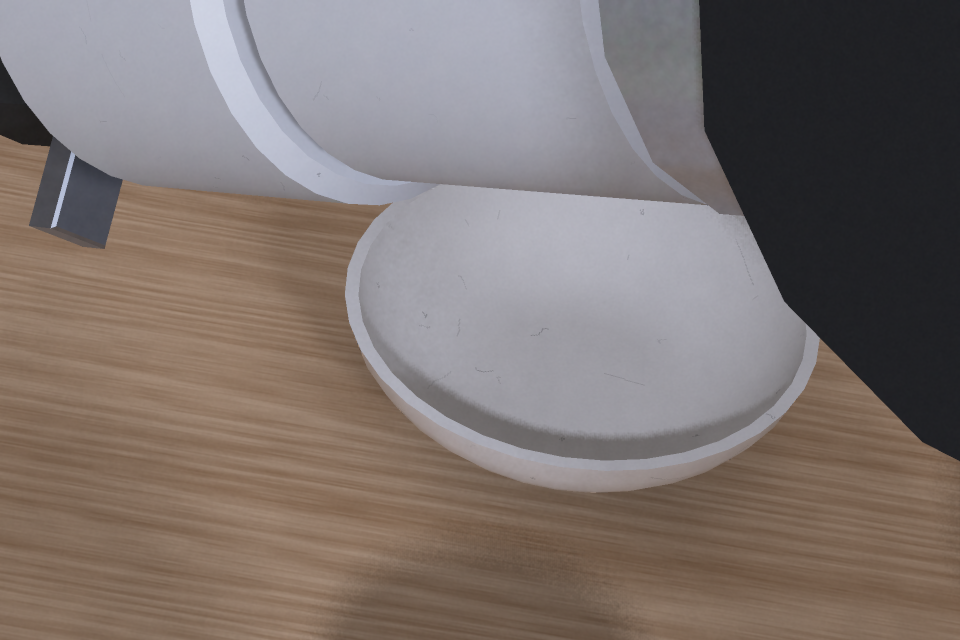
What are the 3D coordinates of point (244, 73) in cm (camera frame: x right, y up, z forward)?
(-3.1, 3.3, 32.1)

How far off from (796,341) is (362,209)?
0.394ft

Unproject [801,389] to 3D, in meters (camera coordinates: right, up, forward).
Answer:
(0.069, -0.015, 0.521)

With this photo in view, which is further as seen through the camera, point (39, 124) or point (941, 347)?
point (39, 124)

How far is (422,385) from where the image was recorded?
540mm

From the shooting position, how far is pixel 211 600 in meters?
0.497

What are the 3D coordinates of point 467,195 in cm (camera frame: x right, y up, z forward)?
(-0.3, 2.9, 56.8)

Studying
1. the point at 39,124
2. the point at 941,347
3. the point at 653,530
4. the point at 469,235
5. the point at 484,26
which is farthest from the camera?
the point at 469,235

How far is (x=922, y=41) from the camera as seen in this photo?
233mm

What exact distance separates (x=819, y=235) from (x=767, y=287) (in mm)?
304

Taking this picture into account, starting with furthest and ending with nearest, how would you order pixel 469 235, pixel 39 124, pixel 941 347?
pixel 469 235, pixel 39 124, pixel 941 347

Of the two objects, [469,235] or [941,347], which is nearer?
[941,347]

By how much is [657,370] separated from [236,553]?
0.363 feet

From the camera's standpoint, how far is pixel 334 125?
1.053 ft

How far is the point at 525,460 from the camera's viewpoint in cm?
49.7

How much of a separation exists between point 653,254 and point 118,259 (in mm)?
127

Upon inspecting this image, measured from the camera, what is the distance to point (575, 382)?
55.1cm

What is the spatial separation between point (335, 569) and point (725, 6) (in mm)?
280

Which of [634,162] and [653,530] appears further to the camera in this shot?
[653,530]

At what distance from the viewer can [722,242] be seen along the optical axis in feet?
1.859

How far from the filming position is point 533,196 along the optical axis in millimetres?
575

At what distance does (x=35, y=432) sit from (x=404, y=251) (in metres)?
0.094

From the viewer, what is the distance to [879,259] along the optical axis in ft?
0.822
